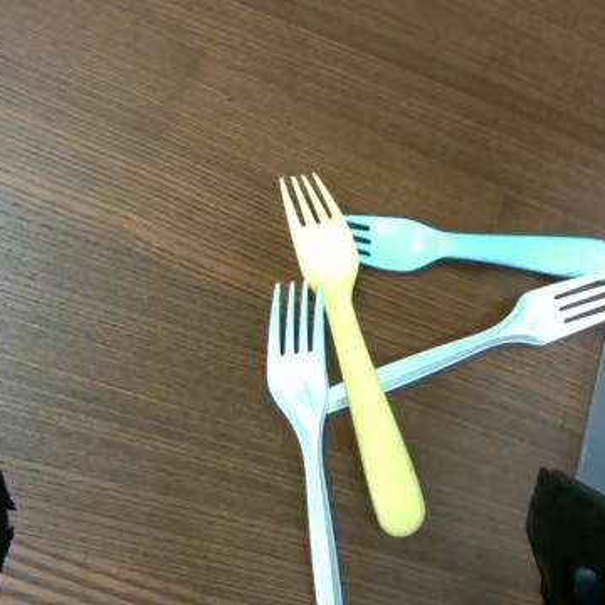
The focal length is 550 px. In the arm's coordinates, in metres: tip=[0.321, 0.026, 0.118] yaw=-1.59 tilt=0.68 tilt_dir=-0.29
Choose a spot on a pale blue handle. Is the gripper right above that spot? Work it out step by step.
Pale blue handle: pixel (567, 257)
Going straight down, the gripper lands at: (198, 447)
Offset right in the picture ≈ 0.177 m
Offset up in the picture ≈ 0.090 m
Picture right, in the arm's axes = (cos(yaw), sin(yaw)) = (cos(-1.59), sin(-1.59)) = (-0.019, -1.000)
Picture up, in the arm's axes = (-sin(yaw), cos(yaw)) = (1.000, -0.019)
Move = offset right · picture right + offset up · picture up = 0.177 · (-0.019, -1.000) + 0.090 · (1.000, -0.019) = (0.087, -0.179) m
Goal = tip + move = (0.321, 0.026) + (0.087, -0.179) = (0.408, -0.153) m
Length of the move = √(0.087² + (-0.179)²) = 0.199 m
Lined up (within 0.02 m)? 0.199 ≥ 0.02, so no
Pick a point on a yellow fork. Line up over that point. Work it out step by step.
Yellow fork: pixel (325, 246)
Going straight down, the gripper lands at: (198, 447)
Offset right in the picture ≈ 0.048 m
Offset up in the picture ≈ 0.083 m
Picture right, in the arm's axes = (cos(yaw), sin(yaw)) = (cos(-1.59), sin(-1.59)) = (-0.019, -1.000)
Picture up, in the arm's axes = (-sin(yaw), cos(yaw)) = (1.000, -0.019)
Move = offset right · picture right + offset up · picture up = 0.048 · (-0.019, -1.000) + 0.083 · (1.000, -0.019) = (0.082, -0.050) m
Goal = tip + move = (0.321, 0.026) + (0.082, -0.050) = (0.403, -0.024) m
Length of the move = √(0.082² + (-0.050)²) = 0.096 m
Lined up before moving (within 0.02 m)? 0.096 ≥ 0.02, so no
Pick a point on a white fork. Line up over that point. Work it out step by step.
White fork: pixel (557, 311)
Going straight down, the gripper lands at: (198, 447)
Offset right in the picture ≈ 0.171 m
Offset up in the picture ≈ 0.063 m
Picture right, in the arm's axes = (cos(yaw), sin(yaw)) = (cos(-1.59), sin(-1.59)) = (-0.019, -1.000)
Picture up, in the arm's axes = (-sin(yaw), cos(yaw)) = (1.000, -0.019)
Move = offset right · picture right + offset up · picture up = 0.171 · (-0.019, -1.000) + 0.063 · (1.000, -0.019) = (0.060, -0.172) m
Goal = tip + move = (0.321, 0.026) + (0.060, -0.172) = (0.381, -0.146) m
Length of the move = √(0.060² + (-0.172)²) = 0.182 m
Lined up before moving (within 0.02 m)? 0.182 ≥ 0.02, so no
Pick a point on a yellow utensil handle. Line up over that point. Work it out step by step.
Yellow utensil handle: pixel (395, 493)
Going straight down, the gripper lands at: (198, 447)
Offset right in the picture ≈ 0.081 m
Offset up in the picture ≈ -0.018 m
Picture right, in the arm's axes = (cos(yaw), sin(yaw)) = (cos(-1.59), sin(-1.59)) = (-0.019, -1.000)
Picture up, in the arm's axes = (-sin(yaw), cos(yaw)) = (1.000, -0.019)
Move = offset right · picture right + offset up · picture up = 0.081 · (-0.019, -1.000) + (-0.018) · (1.000, -0.019) = (-0.020, -0.081) m
Goal = tip + move = (0.321, 0.026) + (-0.020, -0.081) = (0.301, -0.055) m
Length of the move = √((-0.020)² + (-0.081)²) = 0.083 m
Lined up before moving (within 0.02 m)? 0.083 ≥ 0.02, so no
